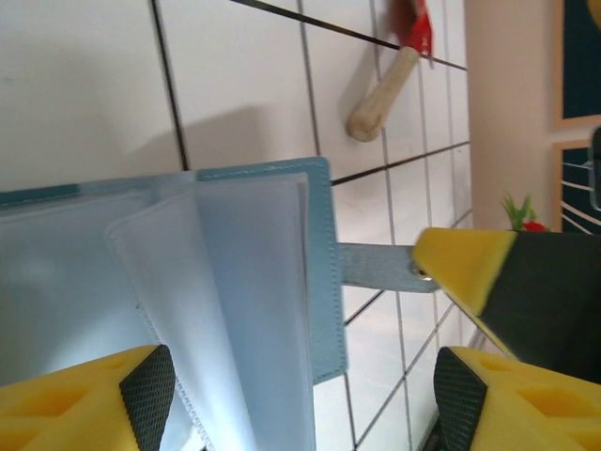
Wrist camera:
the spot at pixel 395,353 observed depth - 33.7cm
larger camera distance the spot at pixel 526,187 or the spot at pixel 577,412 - the spot at pixel 526,187
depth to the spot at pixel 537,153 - 54.1cm
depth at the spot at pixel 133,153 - 13.7cm
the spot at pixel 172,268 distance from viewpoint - 12.3cm
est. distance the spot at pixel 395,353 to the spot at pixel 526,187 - 38.3cm
